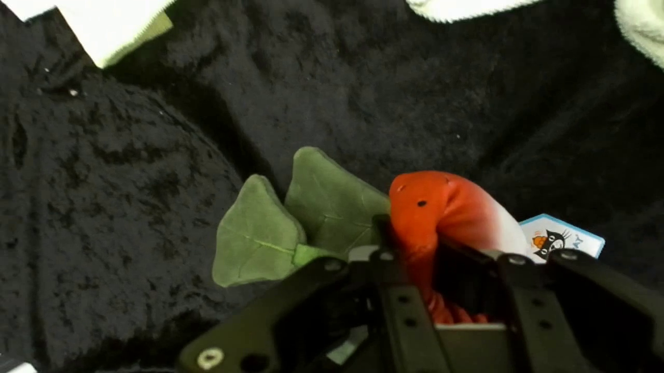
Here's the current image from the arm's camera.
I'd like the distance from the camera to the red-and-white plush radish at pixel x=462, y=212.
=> 146 millimeters
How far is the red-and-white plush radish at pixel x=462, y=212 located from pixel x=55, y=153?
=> 308 millimeters
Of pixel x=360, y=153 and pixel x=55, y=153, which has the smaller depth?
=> Pixel x=360, y=153
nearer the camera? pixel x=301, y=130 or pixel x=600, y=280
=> Pixel x=600, y=280
